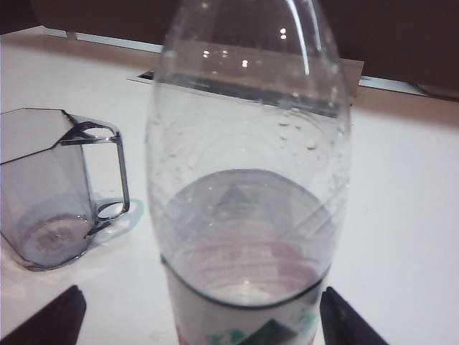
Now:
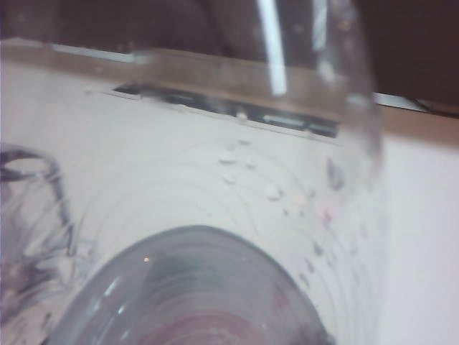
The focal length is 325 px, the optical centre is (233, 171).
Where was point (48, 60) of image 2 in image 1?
[74, 48]
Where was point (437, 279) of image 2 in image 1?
[422, 232]
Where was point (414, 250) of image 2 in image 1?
[404, 210]
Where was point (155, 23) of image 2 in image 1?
[176, 14]
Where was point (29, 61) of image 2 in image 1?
[57, 50]
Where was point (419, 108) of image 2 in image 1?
[419, 93]
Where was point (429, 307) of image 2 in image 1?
[413, 252]
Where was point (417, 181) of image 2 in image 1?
[412, 156]
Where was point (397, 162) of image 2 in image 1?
[396, 140]
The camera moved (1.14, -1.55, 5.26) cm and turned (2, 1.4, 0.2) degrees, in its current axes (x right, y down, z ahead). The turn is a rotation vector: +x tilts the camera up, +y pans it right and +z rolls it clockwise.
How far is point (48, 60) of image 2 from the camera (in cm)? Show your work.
In image 1: (74, 48)
Lens distortion: small
With the camera's turn undone = (74, 48) rotated by (-2, -1.4, -0.2) degrees = (66, 60)
Shift in x = 66 − 48 = 18 px
Pixels from centre = 66 − 233 = -167 px
Depth = (focal length × move right − pixels from centre × move ahead) ÷ shift = (325 × 1.14 − (-167) × 5.26) ÷ 18 = (370.5 − (-878.42)) ÷ 18 = 1248.92 ÷ 18 = 69.4 cm
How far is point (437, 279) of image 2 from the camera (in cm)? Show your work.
In image 1: (422, 232)
Lens distortion: small
With the camera's turn undone = (422, 232) rotated by (-2, -1.4, -0.2) degrees = (413, 242)
Shift in y = 242 − 279 = -37 px
Pixels from centre = 242 − 171 = 71 px
Depth = (focal length × move down − pixels from centre × move ahead) ÷ shift = (325 × (-1.55) − 71 × 5.26) ÷ (-37) = (-503.75 − 373.46) ÷ (-37) = -877.21 ÷ (-37) = 23.7 cm
